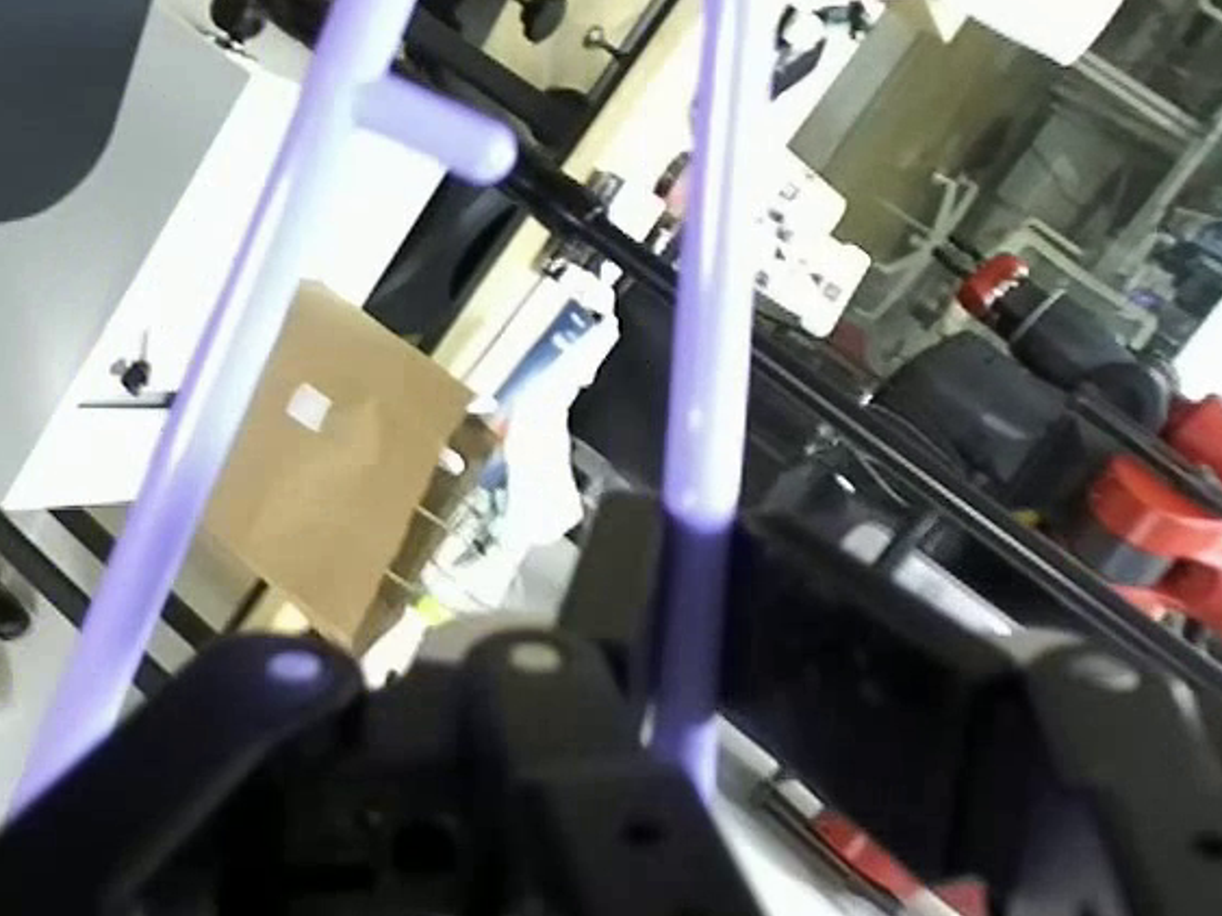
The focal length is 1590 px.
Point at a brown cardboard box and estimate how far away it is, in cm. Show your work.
Pixel: (361, 404)
Endpoints: (274, 590), (390, 332)
Size in the image = √((390 - 274)² + (590 - 332)²) = 283 px
Actual size ≈ 27.6 cm
Distance from the camera = focal length · actual size / size in the image = 1590 · 27.6 / 283 = 155.1 cm
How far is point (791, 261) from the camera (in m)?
1.931
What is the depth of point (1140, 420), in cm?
211.8
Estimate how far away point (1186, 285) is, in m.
5.620
